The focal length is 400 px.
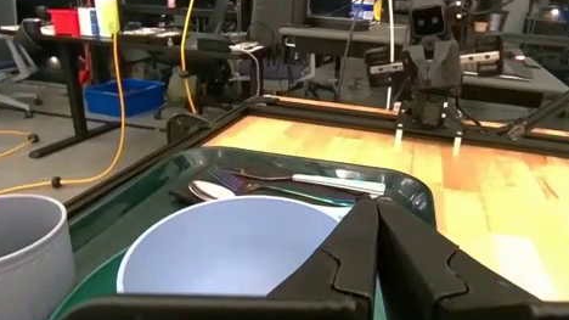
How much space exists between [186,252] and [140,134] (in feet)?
11.535

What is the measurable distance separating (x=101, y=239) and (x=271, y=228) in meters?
0.193

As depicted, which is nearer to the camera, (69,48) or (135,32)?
(135,32)

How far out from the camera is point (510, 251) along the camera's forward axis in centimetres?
40.5

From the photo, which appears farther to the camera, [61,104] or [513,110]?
[61,104]

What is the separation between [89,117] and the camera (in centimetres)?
384.1

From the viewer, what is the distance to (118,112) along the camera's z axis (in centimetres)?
377.3

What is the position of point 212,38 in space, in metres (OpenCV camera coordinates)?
(-0.414, -0.709, 2.324)

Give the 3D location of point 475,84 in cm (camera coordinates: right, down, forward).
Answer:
(51.2, -20.2, 99.6)

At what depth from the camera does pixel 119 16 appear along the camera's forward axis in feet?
8.785

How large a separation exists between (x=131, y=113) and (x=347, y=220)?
4.038 metres

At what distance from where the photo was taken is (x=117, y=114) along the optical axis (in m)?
3.794

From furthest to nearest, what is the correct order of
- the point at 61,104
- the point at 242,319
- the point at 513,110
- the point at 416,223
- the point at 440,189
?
the point at 61,104
the point at 513,110
the point at 440,189
the point at 416,223
the point at 242,319

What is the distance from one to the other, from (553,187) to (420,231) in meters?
0.604

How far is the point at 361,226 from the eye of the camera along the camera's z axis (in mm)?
82

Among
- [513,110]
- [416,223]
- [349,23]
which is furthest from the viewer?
[349,23]

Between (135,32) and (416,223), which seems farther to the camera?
(135,32)

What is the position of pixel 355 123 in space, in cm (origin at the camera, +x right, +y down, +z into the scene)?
(14.6, -7.5, 79.2)

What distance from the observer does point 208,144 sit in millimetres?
684

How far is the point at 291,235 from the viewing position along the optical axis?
330mm

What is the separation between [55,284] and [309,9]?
43.85 inches

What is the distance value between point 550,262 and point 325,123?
1.640ft

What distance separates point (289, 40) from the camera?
4.001 ft
